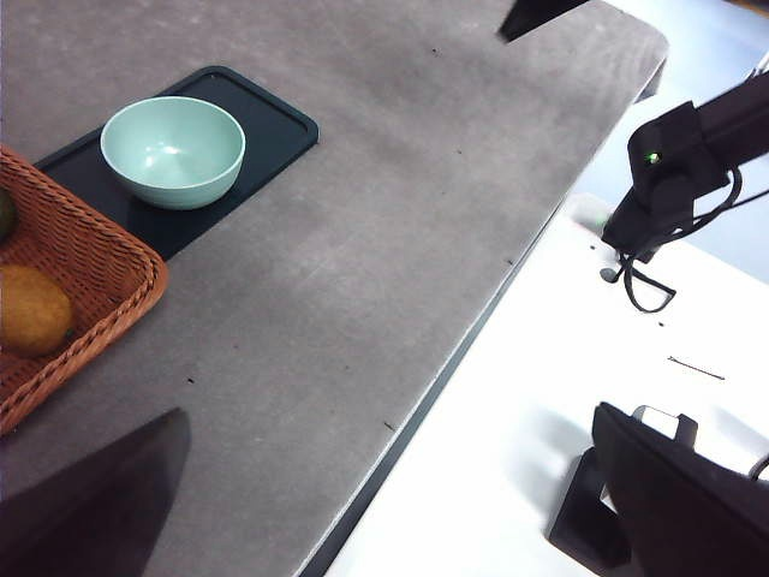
My fingers vs the basket located at (96, 260): how far apart, left to right (mm)? A rough figure will do.
Answer: left 235 millimeters
Would the gripper still be short of the basket located at (96, 260) after advancing 500 millimeters in the direction it points? Write 1 for yes and 0 for no.
Answer: 0
